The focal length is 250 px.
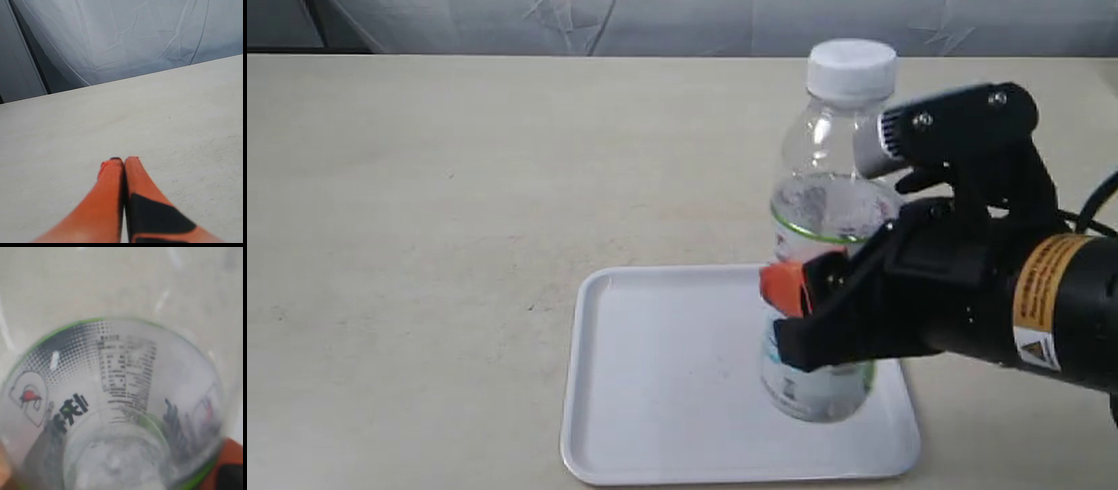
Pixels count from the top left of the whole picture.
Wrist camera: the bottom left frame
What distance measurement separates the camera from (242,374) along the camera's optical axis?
339 millimetres

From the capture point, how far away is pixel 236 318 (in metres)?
0.382

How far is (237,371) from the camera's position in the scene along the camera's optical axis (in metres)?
0.342

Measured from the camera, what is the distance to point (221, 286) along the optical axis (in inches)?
15.98

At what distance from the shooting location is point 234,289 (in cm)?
40.7

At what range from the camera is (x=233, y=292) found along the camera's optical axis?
404 millimetres

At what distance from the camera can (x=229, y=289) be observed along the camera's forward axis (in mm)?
406

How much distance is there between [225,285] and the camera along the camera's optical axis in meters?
0.408

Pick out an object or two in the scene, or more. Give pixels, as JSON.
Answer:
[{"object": "clear bottle", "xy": [114, 378]}]

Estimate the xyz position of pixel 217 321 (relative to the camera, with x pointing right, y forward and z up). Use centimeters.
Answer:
(14.4, 37.6, 7.1)
